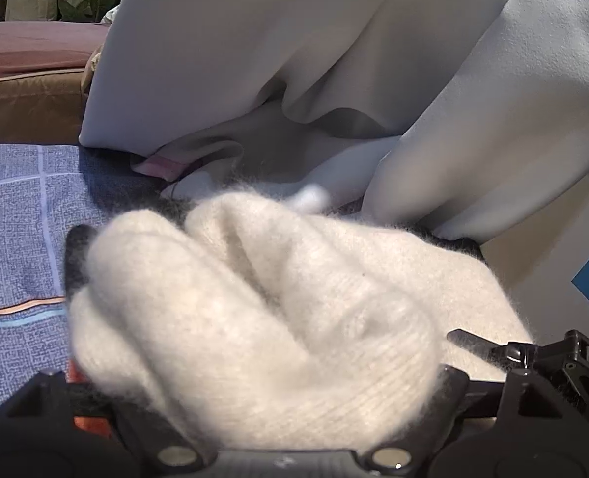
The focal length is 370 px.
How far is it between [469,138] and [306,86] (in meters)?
0.185

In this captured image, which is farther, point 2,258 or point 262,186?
point 262,186

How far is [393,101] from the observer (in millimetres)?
345

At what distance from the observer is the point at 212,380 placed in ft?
0.259

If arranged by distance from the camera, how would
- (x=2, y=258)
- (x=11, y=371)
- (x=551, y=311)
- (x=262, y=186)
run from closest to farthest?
(x=11, y=371) → (x=2, y=258) → (x=262, y=186) → (x=551, y=311)

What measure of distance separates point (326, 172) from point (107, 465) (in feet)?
1.201

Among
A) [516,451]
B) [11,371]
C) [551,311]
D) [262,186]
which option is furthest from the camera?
[551,311]

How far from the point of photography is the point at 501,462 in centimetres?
5.0

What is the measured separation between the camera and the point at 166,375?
0.267 ft

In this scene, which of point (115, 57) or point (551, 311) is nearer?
point (115, 57)

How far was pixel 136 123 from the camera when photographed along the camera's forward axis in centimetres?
33.7

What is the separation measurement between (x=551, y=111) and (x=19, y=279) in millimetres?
409

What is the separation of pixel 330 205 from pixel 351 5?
209 mm

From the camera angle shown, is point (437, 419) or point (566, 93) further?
point (566, 93)

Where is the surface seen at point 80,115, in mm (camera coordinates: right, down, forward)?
(-498, -301, 721)

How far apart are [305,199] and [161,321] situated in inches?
12.26

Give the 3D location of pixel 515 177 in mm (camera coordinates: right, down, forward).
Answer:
(192, -56, 274)

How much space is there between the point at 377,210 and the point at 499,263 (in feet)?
2.489

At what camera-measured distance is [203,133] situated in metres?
0.385

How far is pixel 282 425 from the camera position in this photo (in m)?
0.074

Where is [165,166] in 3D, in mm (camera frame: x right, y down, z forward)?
(-142, -82, 382)

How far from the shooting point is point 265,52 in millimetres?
281

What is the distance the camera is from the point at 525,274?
0.872 meters
